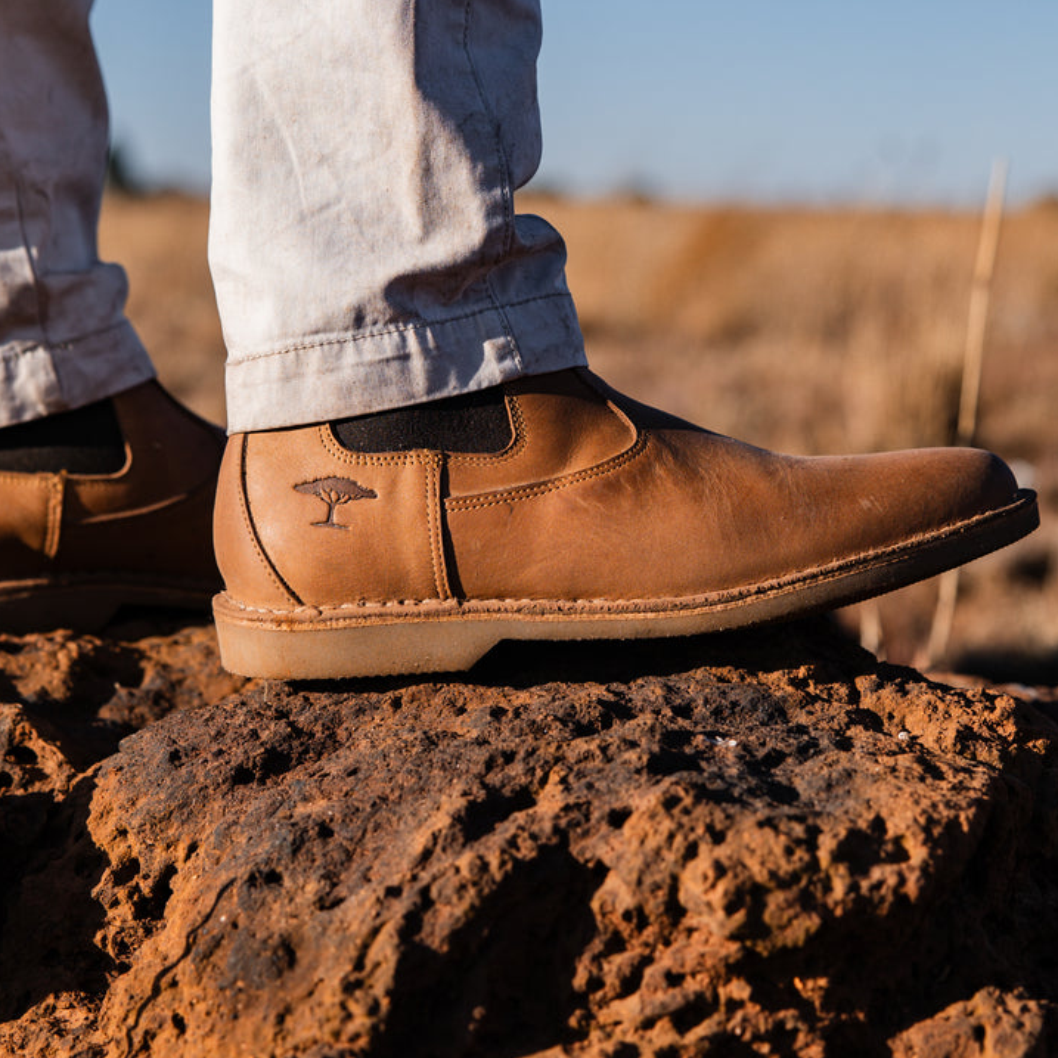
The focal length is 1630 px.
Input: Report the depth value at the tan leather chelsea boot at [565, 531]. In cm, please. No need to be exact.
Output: 57 centimeters.
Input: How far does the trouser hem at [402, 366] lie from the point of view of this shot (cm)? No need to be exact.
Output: It's about 55 centimeters away.
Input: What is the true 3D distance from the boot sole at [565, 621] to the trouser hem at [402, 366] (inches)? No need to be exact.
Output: Best guess: 4 inches.
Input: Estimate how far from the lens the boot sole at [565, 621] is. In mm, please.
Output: 578 millimeters from the camera.
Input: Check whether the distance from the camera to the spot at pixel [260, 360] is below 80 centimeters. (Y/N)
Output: Y.
